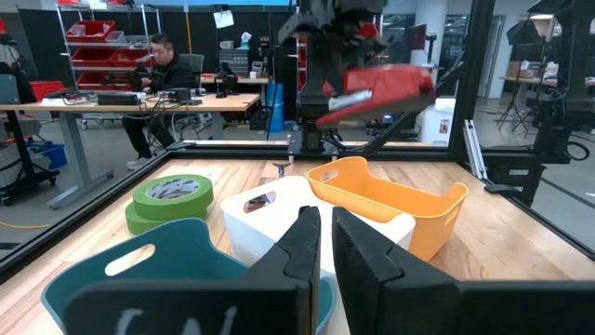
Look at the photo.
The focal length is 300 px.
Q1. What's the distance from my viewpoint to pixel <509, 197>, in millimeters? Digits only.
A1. 565

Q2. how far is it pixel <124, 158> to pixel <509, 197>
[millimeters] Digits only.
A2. 3623

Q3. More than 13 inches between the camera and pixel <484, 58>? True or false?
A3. True

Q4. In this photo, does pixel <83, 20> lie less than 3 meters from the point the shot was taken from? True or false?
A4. False

